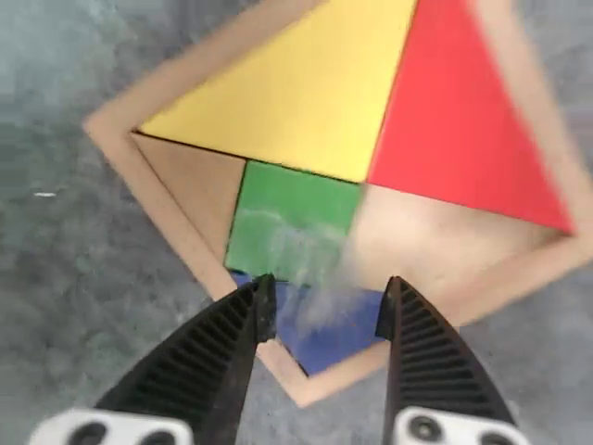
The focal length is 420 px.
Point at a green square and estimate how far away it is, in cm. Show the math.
Pixel: (293, 215)
Opposite edges: (235, 213), (345, 238)
Size in pixels = √((345 - 235)² + (238 - 213)²) = 113 px
Physical size ≈ 3.6 cm
Depth = focal length · physical size / size in pixels = 420 · 3.6 / 113 = 13.4 cm
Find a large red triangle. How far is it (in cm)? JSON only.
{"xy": [456, 144], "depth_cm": 12.8}
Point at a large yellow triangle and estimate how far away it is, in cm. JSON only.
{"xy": [301, 102], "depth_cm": 12.2}
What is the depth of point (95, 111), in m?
0.126
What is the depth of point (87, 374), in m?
0.152
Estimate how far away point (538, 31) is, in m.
0.126
